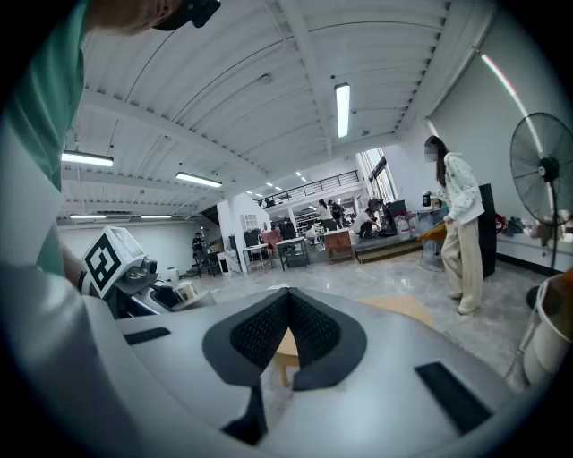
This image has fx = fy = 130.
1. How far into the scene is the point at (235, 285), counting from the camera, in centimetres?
Roughly 317 cm.
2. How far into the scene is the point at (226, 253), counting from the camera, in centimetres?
Roughly 417 cm.
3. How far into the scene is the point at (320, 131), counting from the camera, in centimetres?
Roughly 258 cm.
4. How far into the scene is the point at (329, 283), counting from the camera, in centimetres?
Roughly 230 cm.
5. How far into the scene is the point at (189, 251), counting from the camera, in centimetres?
Roughly 537 cm.
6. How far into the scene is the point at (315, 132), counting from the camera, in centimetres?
Roughly 262 cm.
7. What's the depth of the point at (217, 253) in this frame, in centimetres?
Roughly 466 cm.
